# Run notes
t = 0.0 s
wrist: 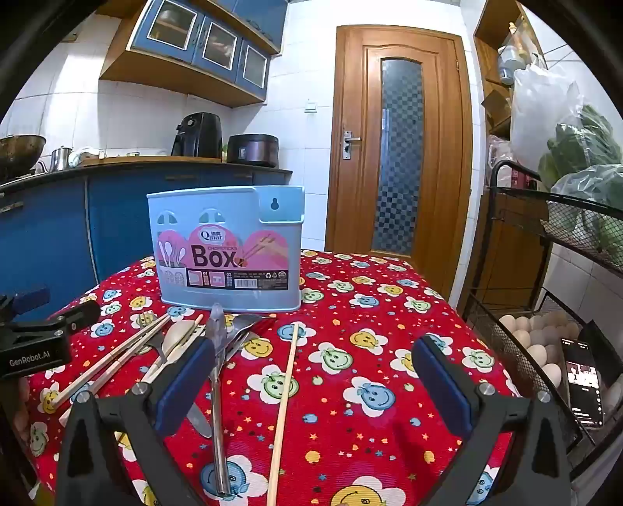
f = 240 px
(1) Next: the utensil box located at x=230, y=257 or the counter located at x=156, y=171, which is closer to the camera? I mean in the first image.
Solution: The utensil box
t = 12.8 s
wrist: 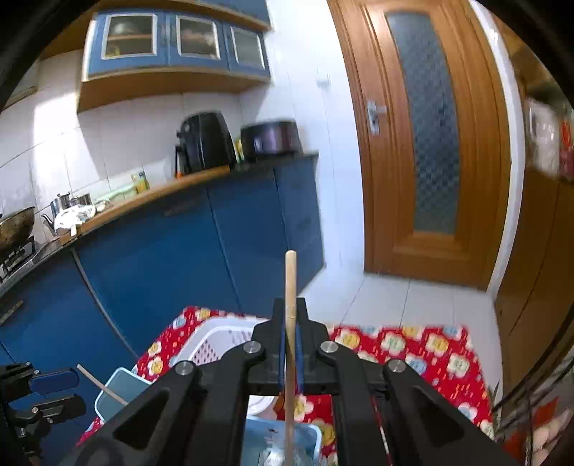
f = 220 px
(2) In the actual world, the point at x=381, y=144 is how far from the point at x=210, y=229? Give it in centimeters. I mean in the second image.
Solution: Around 93.3 cm
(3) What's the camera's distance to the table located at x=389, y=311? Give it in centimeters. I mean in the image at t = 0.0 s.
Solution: Around 28.6 cm
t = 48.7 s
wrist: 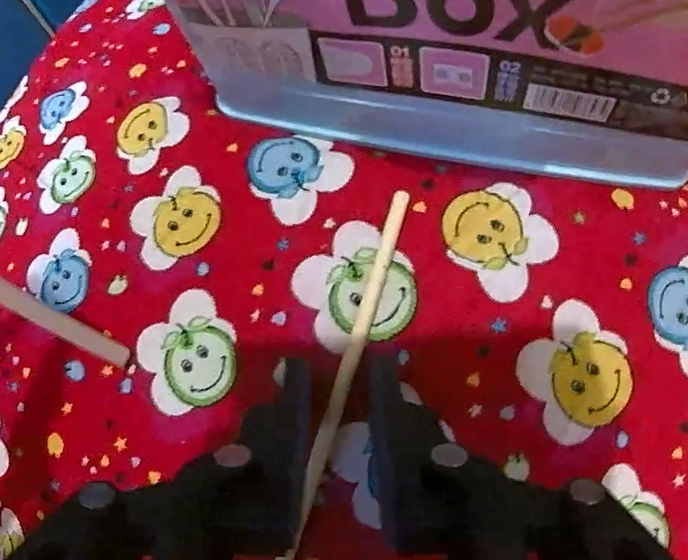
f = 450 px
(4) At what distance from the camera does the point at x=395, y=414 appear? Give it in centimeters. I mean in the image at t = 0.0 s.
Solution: Around 14.0 cm
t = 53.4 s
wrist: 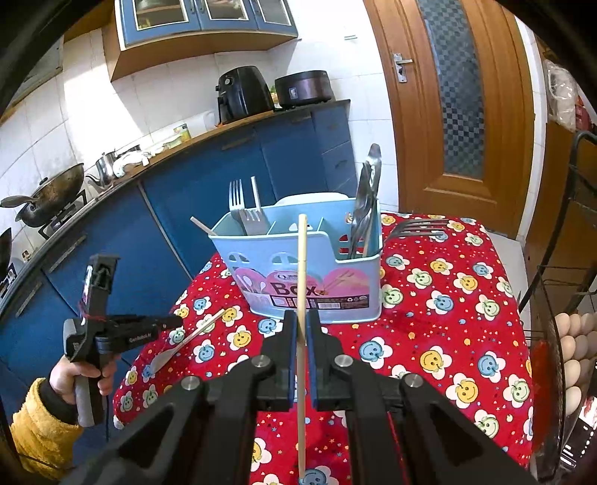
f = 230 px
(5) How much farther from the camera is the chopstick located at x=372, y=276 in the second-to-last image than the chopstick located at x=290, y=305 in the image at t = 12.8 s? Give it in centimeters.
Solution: 2.5 cm
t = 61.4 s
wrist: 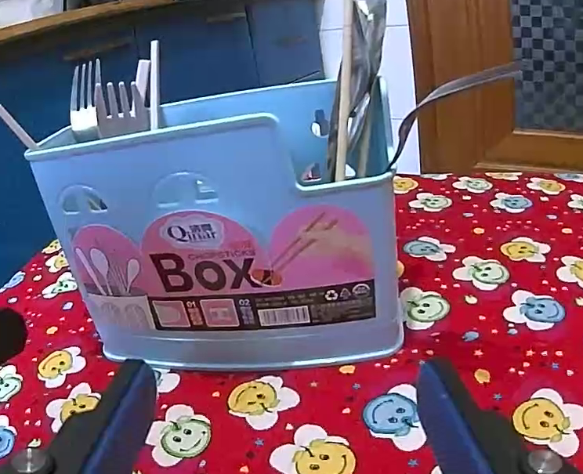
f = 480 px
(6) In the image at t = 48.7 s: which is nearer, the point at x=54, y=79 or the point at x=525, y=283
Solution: The point at x=525, y=283
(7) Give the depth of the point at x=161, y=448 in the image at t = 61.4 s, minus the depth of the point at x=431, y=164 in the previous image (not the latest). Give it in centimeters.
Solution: -88.5 cm
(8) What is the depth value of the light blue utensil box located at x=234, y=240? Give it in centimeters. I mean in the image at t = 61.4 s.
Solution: Around 22.8 cm
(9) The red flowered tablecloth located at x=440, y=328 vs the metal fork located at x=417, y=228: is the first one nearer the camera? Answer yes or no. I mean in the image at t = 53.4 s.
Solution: Yes
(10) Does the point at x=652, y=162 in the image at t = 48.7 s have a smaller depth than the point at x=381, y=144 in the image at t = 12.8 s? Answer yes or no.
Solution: Yes
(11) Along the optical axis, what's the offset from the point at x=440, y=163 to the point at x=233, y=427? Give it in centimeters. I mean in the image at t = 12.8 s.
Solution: Around -81.8 cm
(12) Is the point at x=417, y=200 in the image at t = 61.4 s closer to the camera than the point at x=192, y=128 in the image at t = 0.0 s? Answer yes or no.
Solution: Yes
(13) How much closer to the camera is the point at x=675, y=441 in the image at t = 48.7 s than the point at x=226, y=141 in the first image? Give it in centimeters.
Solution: 142.0 cm
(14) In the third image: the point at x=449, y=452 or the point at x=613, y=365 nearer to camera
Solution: The point at x=449, y=452
